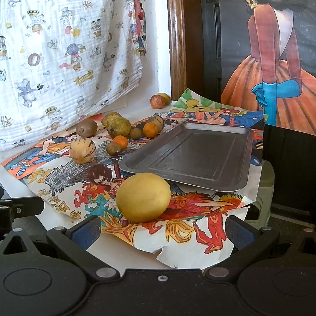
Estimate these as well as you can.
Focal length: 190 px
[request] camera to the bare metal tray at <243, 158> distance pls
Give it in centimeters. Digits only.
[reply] 31.5
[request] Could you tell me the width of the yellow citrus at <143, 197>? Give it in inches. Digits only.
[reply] 2.2
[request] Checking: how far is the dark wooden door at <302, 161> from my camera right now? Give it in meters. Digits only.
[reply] 0.824
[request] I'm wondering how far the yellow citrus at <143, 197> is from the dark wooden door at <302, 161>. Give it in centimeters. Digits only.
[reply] 99.2
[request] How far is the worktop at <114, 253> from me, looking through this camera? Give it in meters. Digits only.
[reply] 0.177
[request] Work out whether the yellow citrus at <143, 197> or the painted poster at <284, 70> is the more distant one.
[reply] painted poster
